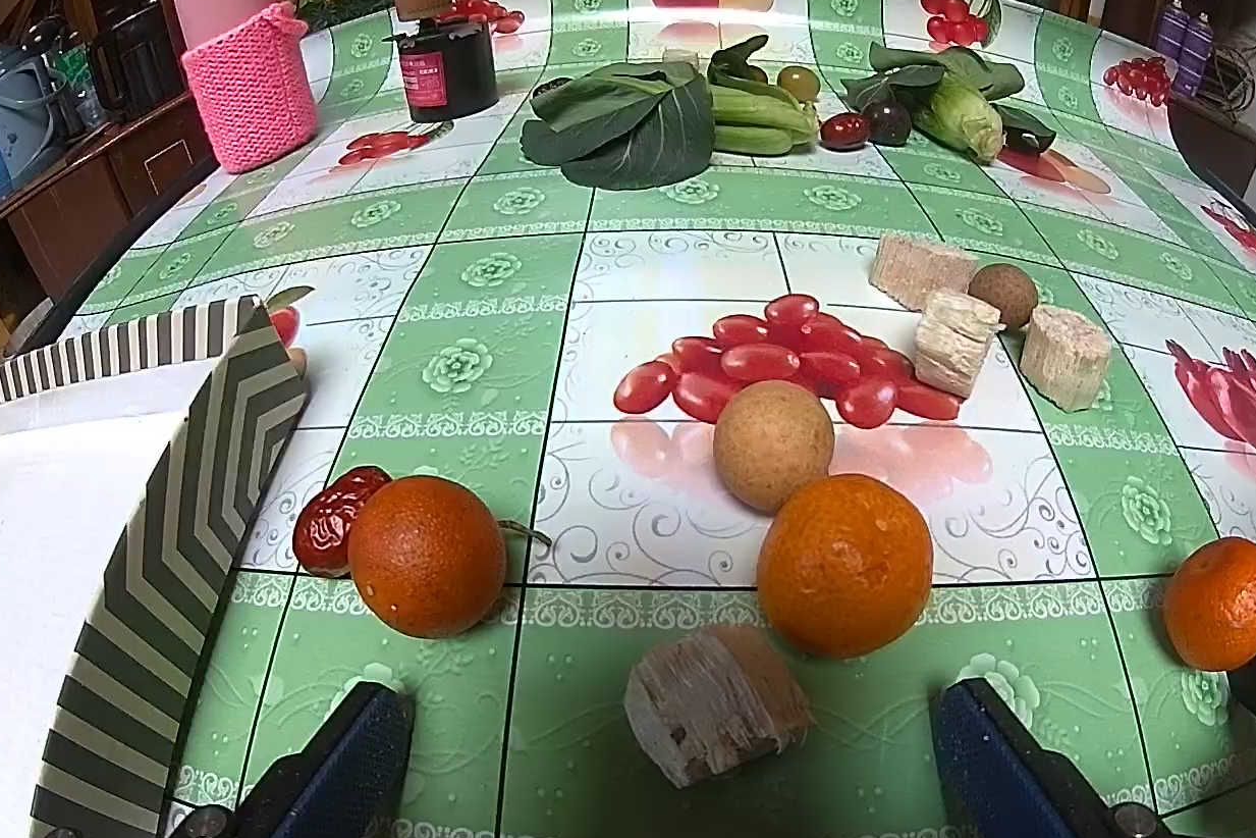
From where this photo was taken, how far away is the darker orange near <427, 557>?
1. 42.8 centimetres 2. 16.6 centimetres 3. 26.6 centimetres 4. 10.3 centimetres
4.

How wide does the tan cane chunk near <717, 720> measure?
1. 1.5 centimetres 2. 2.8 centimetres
2.

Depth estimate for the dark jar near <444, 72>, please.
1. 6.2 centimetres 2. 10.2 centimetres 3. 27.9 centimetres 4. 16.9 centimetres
3.

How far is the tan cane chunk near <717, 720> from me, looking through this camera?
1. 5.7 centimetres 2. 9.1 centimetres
2.

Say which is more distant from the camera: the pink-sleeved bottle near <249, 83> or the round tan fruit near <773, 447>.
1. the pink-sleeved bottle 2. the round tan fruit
1.

